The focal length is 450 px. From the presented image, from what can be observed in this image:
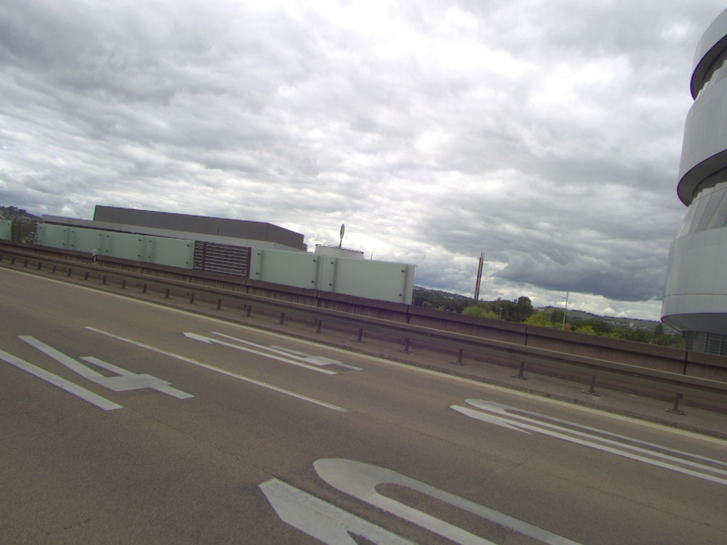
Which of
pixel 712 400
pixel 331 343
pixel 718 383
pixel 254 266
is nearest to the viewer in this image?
pixel 712 400

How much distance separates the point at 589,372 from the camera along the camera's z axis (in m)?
7.77

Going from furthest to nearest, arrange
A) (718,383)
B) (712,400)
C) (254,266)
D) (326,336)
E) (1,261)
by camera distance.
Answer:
(1,261)
(254,266)
(326,336)
(718,383)
(712,400)

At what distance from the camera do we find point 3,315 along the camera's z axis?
8.84 metres

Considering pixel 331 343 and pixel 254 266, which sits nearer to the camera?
pixel 331 343

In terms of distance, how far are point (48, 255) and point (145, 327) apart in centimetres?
1671

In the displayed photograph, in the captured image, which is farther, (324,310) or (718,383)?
(324,310)

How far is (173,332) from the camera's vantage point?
373 inches

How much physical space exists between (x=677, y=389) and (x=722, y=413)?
157 centimetres

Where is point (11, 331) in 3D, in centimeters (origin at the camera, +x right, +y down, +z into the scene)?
(-563, 92, 753)

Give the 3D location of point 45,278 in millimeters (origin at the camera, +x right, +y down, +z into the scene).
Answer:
(-12105, 245, 17908)

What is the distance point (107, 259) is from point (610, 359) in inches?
754

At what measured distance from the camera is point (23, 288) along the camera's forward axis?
45.0ft

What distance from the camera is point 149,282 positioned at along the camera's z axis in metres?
15.6

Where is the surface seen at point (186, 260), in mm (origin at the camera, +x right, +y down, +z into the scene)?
(-6390, -396, 16761)

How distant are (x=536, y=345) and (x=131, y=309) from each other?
1038 cm

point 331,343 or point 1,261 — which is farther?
point 1,261

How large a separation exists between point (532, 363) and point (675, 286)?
149 feet

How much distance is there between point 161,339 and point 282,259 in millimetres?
6032

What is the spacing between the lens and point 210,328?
424 inches

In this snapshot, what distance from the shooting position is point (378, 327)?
10.4 m

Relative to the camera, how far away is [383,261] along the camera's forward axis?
1201 centimetres

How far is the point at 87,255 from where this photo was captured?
20364 millimetres
